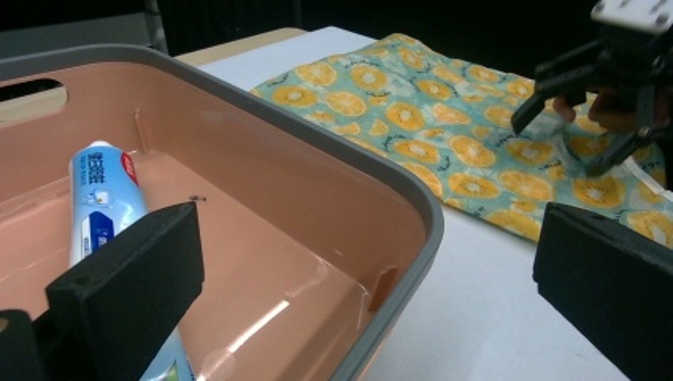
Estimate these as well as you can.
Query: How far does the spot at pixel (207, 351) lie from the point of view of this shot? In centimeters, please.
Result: 18.0
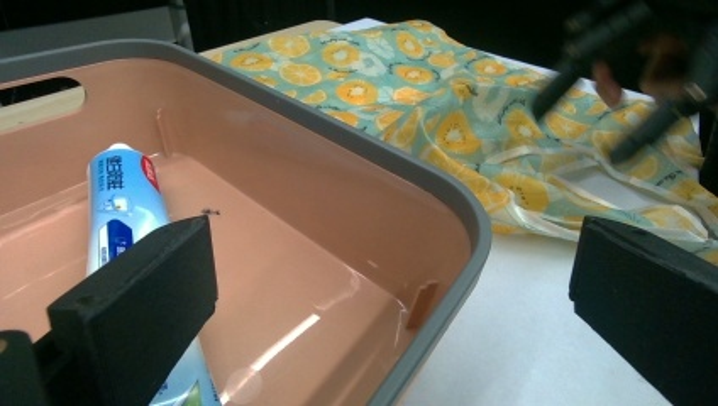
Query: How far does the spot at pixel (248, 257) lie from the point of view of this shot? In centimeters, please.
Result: 22.8
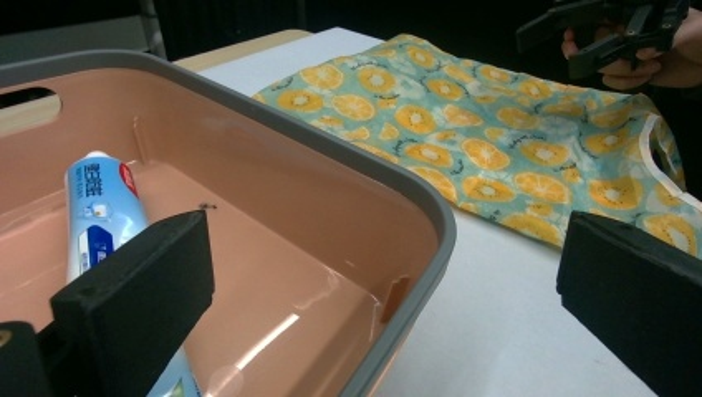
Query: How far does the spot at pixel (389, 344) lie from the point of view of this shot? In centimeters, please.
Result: 10.3
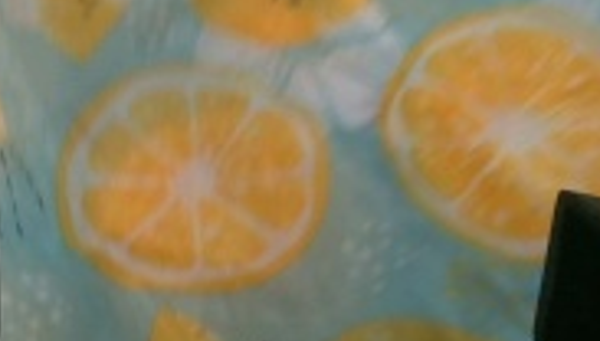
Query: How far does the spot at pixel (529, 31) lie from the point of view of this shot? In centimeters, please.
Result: 15.6
